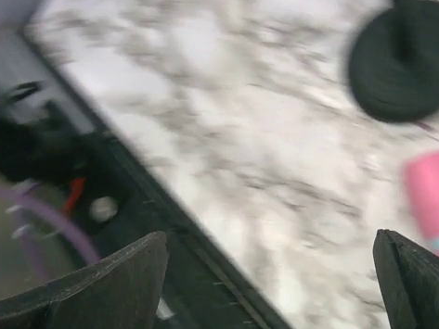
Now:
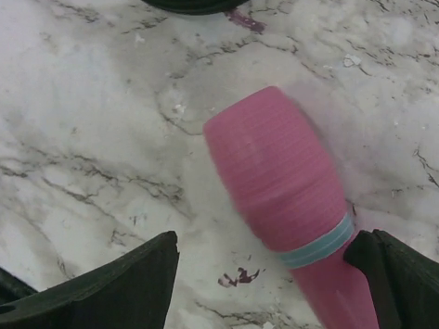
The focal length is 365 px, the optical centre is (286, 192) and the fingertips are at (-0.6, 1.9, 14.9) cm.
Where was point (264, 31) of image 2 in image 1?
[434, 132]
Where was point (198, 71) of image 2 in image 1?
[390, 146]
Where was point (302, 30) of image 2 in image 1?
out of view
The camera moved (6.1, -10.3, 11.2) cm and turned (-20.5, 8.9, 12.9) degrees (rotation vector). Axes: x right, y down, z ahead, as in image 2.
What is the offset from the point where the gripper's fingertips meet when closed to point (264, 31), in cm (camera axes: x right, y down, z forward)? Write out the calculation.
Match in image 1: (434, 132)
Lens distortion: small
Without the rotation = (434, 132) rotated by (20.5, -8.9, -12.9) degrees = (354, -40)
Disparity in x = 354 - 264 = 90 px
Pixels from centre = 354 - 286 = 68 px
Depth = (focal length · move right - pixels from centre · move ahead) / disparity = (365 · 6.1 - 68 · 11.2) / 90 = (2226.5 - 761.6) / 90 = 1464.9 / 90 = 16.3 cm
Right of the camera = (x - centre x) · depth / focal length = (264 - 286) · 16.3 / 365 = -1.0 cm
Down from the camera = (y - centre y) · depth / focal length = (31 - 192) · 16.3 / 365 = -7.2 cm
From the fingertips = (right, down, depth) - fingertips = (-1.0, -7.2, 16.3) - (-0.6, 1.9, 14.9) = (-0.4, -9.1, 1.4) cm
Would closing now pinch that exact spot? no
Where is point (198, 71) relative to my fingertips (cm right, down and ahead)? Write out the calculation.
Match in image 1: (390, 146)
Lens distortion: small
Without the rotation = (390, 146) rotated by (20.5, -8.9, -12.9) degrees = (310, -14)
Disparity in x = 310 - 198 = 112 px
Pixels from centre = 310 - 286 = 24 px
Depth = (focal length · move right - pixels from centre · move ahead) / disparity = (365 · 6.1 - 24 · 11.2) / 112 = (2226.5 - 268.8) / 112 = 1957.7 / 112 = 17.5 cm
Right of the camera = (x - centre x) · depth / focal length = (198 - 286) · 17.5 / 365 = -4.2 cm
Down from the camera = (y - centre y) · depth / focal length = (71 - 192) · 17.5 / 365 = -5.8 cm
From the fingertips = (right, down, depth) - fingertips = (-4.2, -5.8, 17.5) - (-0.6, 1.9, 14.9) = (-3.6, -7.7, 2.6) cm
Would closing now pinch that exact spot? no
